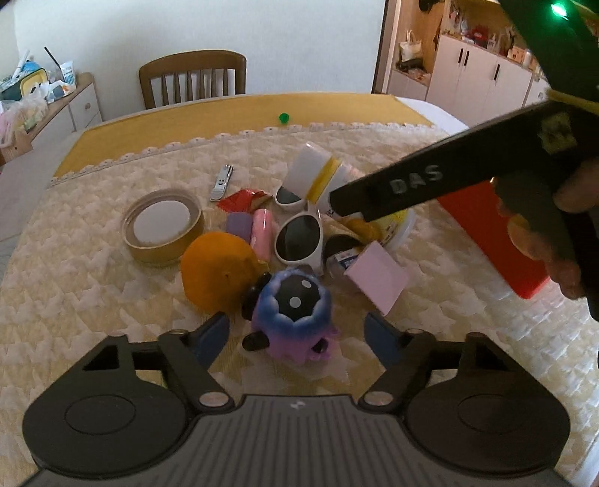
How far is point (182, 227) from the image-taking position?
21.5 centimetres

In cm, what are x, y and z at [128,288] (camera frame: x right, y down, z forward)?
(-13.3, 3.1, 19.4)

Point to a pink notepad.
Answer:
(378, 275)

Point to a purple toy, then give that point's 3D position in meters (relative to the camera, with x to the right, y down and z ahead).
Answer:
(294, 313), at (-0.001, 0.033, 0.141)

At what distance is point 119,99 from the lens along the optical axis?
33.84 inches

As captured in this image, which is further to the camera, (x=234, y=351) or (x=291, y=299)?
(x=234, y=351)

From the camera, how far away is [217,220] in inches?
9.77

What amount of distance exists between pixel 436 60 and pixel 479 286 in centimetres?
262.4

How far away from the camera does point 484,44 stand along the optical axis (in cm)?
150.8

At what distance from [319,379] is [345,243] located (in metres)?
0.107

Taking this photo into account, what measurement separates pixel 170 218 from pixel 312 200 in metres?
0.119

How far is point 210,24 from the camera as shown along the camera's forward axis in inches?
30.80

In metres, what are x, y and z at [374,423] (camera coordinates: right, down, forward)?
(0.017, 0.038, 0.051)

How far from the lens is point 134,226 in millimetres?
212

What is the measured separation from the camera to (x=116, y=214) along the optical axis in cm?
24.8

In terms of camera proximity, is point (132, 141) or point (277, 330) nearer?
point (277, 330)

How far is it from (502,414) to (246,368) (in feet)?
0.486

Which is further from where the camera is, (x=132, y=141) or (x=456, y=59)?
(x=456, y=59)

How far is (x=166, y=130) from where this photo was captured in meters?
0.375
